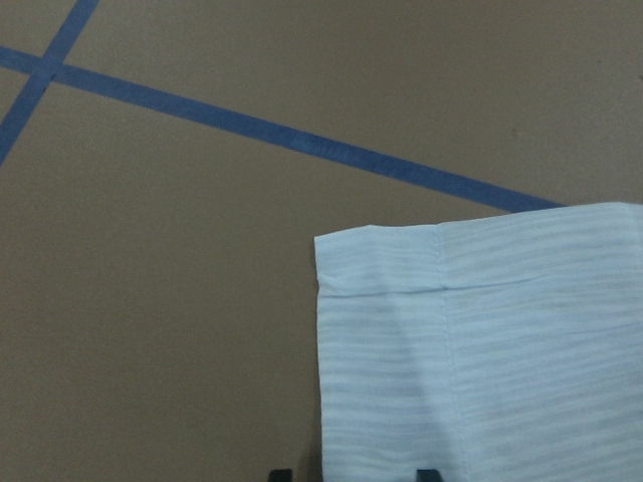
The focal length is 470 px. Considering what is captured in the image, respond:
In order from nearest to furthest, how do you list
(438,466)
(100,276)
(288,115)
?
(438,466), (100,276), (288,115)

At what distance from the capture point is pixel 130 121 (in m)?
0.201

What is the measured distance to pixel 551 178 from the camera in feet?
0.646

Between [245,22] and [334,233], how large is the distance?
0.113m

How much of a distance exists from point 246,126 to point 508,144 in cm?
11.3

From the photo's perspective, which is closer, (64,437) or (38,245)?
(64,437)

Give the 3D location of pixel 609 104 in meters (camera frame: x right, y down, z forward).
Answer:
(0.129, -0.063, 0.209)

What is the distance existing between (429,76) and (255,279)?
0.120m

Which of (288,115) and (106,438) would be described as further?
(288,115)

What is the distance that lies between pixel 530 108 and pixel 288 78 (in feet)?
0.356

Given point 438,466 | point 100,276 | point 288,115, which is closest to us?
point 438,466

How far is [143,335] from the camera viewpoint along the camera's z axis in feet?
0.564

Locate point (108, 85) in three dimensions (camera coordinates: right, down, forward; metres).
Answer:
(-0.094, -0.070, 0.206)

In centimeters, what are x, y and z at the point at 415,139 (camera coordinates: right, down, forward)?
(4.0, -4.5, 20.1)

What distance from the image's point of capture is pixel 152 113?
7.95 inches

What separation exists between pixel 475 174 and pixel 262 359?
0.115 m

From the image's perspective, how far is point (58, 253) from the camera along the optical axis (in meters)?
0.181

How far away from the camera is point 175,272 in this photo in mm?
180

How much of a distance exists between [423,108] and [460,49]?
38 millimetres

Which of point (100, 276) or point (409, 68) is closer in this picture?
point (100, 276)

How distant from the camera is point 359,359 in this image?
6.68 inches

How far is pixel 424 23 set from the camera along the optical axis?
221 mm

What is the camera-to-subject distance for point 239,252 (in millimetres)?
183
